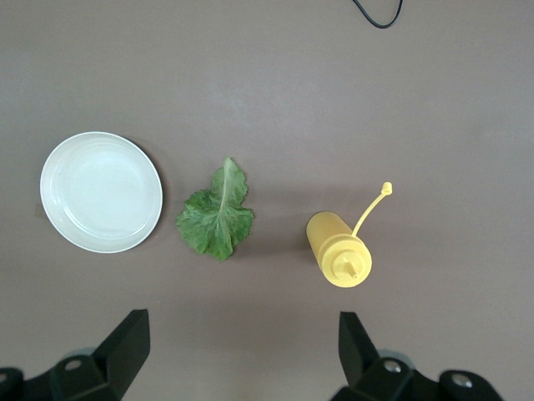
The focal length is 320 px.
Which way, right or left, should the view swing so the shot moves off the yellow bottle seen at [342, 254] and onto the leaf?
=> left
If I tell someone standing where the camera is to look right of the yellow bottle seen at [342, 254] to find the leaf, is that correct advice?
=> no
